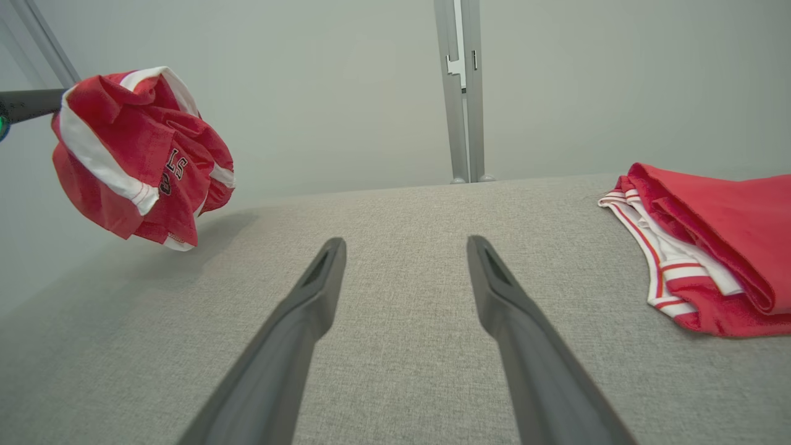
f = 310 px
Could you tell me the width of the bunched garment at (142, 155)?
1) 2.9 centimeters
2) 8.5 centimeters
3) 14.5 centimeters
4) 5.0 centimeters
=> 3
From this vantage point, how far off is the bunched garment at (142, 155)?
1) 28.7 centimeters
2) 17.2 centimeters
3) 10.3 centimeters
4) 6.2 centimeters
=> 1
